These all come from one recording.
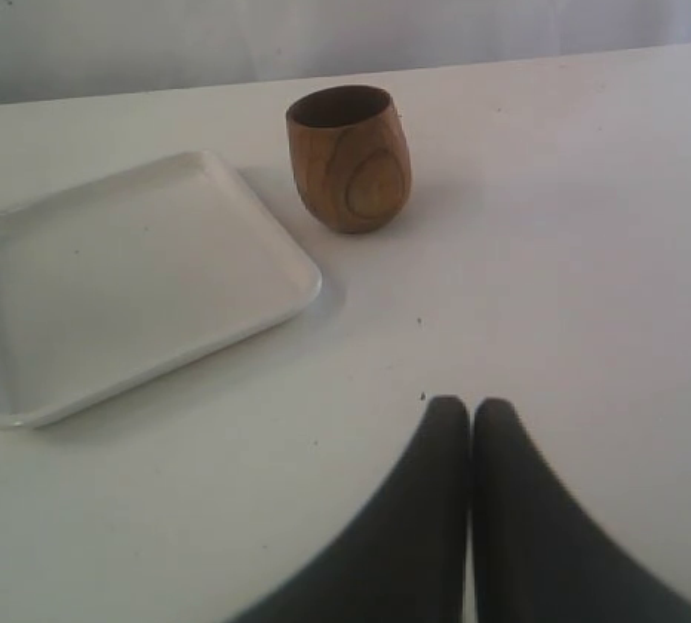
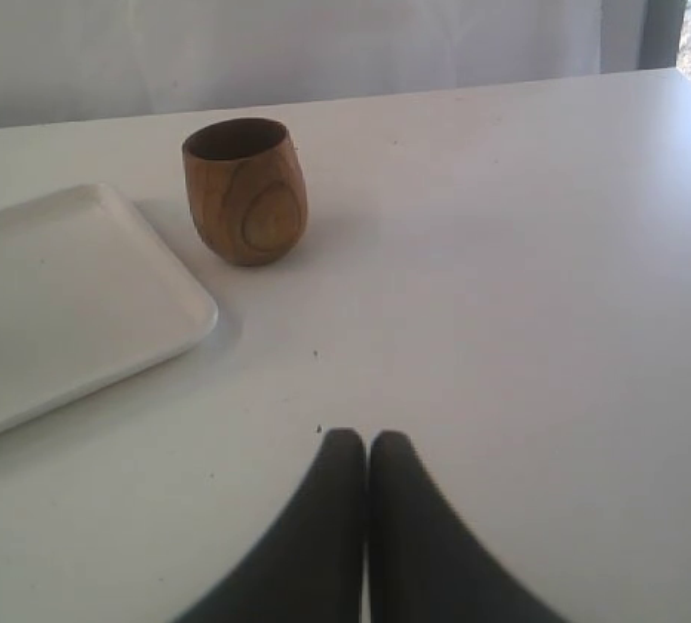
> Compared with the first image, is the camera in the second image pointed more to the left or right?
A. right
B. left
A.
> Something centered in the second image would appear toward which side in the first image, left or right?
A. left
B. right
B.
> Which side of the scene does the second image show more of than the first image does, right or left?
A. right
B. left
A.
